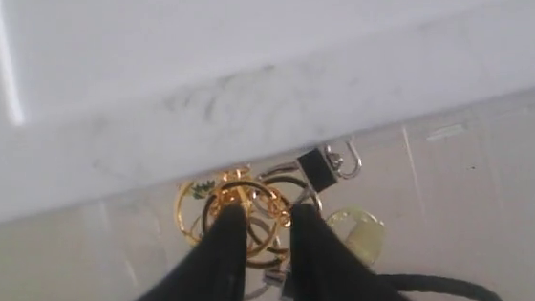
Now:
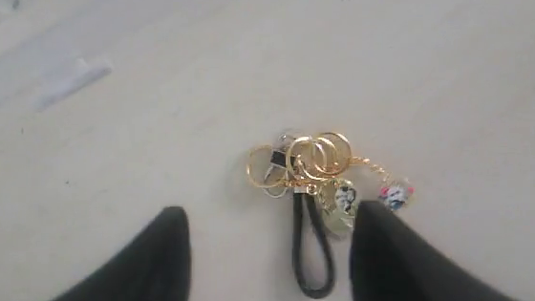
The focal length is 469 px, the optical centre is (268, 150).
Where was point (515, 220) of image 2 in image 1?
out of view
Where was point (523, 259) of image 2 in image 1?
out of view
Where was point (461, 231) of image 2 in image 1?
out of view
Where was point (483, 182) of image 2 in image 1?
out of view
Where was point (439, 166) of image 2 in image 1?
out of view
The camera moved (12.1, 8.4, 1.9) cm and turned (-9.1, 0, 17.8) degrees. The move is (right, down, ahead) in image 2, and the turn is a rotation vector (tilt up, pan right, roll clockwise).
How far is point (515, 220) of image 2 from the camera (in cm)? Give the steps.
In image 1: out of view, so can't triangulate
Depth by eye ≈ 29.1 cm
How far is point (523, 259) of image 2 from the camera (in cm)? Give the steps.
In image 1: out of view, so can't triangulate
Depth by eye ≈ 29.1 cm
